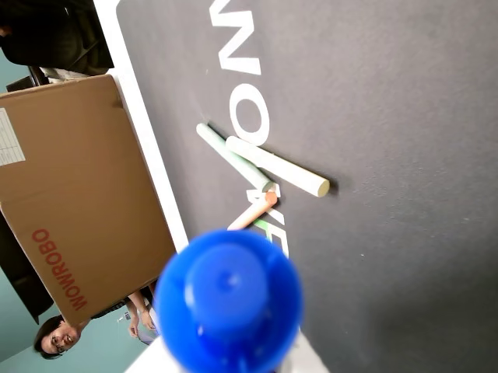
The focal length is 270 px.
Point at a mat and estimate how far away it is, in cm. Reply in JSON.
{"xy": [405, 117], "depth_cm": 9.8}
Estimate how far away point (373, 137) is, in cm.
11.1
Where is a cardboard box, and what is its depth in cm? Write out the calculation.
Pixel: (69, 194)
Edge pixels: (37, 87), (115, 304)
Size in the image = √((115 - 37)² + (304 - 87)²) = 231 px
Real size ≈ 39.6 cm
Depth = focal length · real size / size in the image = 270 · 39.6 / 231 = 46.3 cm
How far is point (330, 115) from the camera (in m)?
0.122
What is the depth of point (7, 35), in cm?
122.4
